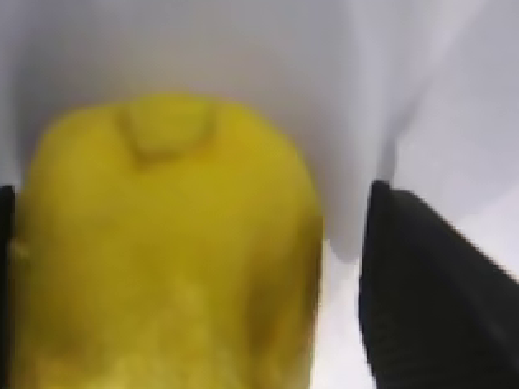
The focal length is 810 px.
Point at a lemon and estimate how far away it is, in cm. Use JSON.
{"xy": [165, 251], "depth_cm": 10.3}
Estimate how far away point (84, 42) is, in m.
0.13
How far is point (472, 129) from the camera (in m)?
0.13
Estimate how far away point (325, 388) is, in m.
0.15
